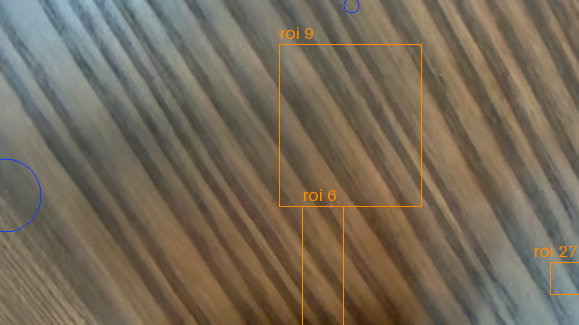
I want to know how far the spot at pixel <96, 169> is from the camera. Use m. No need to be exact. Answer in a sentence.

Seen from the camera, the spot at pixel <96, 169> lies at a depth of 0.15 m.

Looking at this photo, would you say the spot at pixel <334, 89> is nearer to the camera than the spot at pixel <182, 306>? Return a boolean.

true

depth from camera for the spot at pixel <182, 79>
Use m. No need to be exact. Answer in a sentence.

The distance between the camera and the spot at pixel <182, 79> comes out to 0.13 m.

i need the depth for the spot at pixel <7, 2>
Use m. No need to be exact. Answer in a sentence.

Along the camera's viewing axis, the spot at pixel <7, 2> is 0.14 m out.

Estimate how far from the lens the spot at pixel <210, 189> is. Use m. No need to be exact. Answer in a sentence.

Seen from the camera, the spot at pixel <210, 189> lies at a depth of 0.14 m.

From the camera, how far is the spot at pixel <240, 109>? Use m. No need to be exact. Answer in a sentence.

Looking through the camera, the spot at pixel <240, 109> is about 0.13 m away.

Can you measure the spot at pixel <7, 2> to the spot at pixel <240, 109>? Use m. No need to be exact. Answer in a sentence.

The distance of the spot at pixel <7, 2> from the spot at pixel <240, 109> is about 0.06 m.

